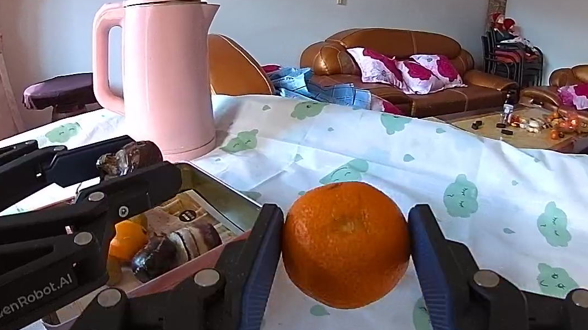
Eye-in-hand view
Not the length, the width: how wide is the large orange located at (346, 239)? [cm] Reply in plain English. A grasp on the large orange located at (346, 239) requires a jaw opening of about 4.2 cm.
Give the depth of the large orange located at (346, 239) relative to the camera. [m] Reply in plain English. Measured from the camera, the large orange located at (346, 239) is 0.100 m away.
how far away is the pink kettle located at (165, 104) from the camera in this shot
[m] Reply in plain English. The estimated depth of the pink kettle located at (165, 104) from the camera is 0.410 m.
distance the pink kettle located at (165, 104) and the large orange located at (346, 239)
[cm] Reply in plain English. Measured point to point, the pink kettle located at (165, 104) and the large orange located at (346, 239) are 39.5 cm apart.
